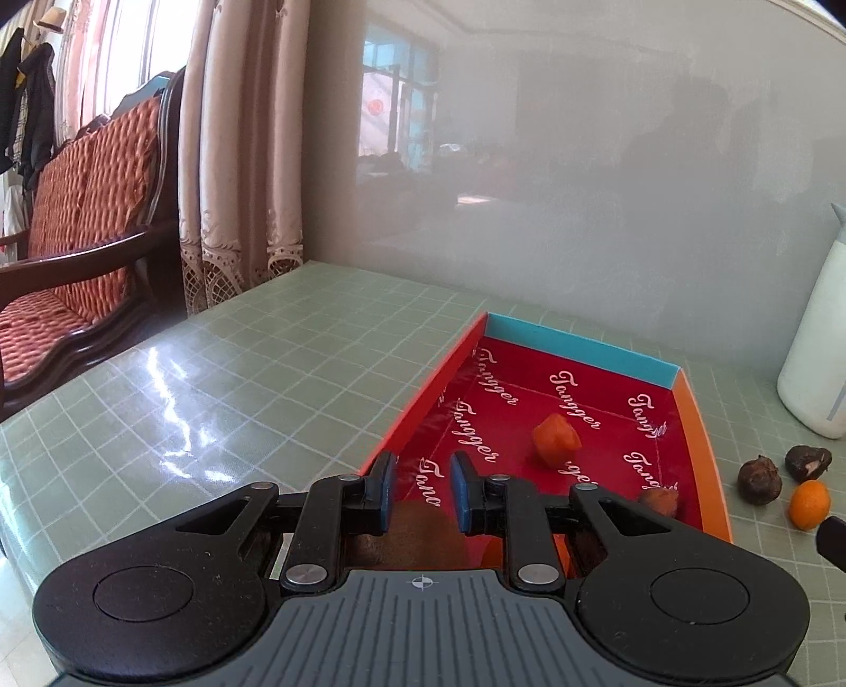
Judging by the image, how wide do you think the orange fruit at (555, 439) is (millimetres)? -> approx. 28 millimetres
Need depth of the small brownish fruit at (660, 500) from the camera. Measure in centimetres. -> approx. 17.3 centimetres
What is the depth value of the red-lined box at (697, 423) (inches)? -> approx. 7.6 inches
